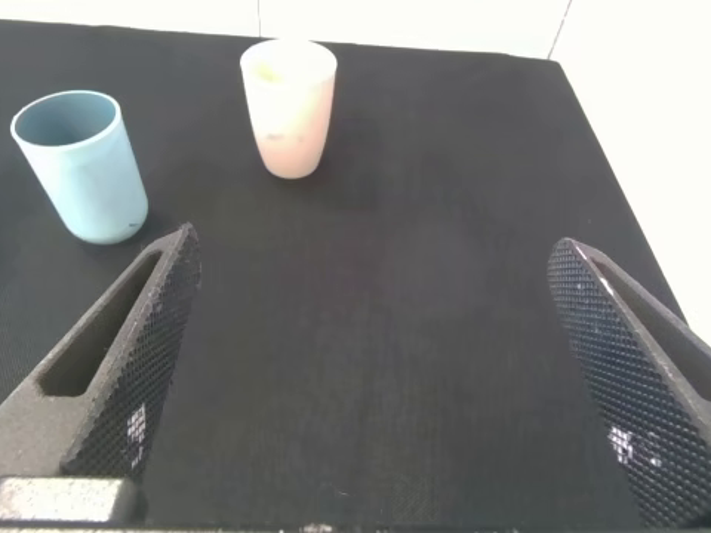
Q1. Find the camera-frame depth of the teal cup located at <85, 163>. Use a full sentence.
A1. The distance between the lens and the teal cup located at <85, 163> is 0.320 metres.

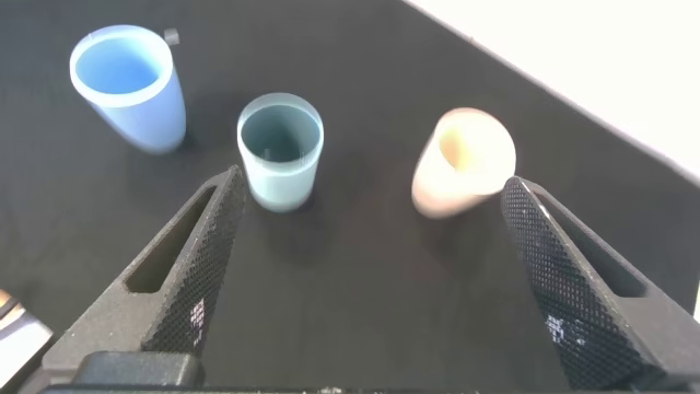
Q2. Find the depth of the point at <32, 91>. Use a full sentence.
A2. The distance between the lens and the point at <32, 91> is 0.386 metres.

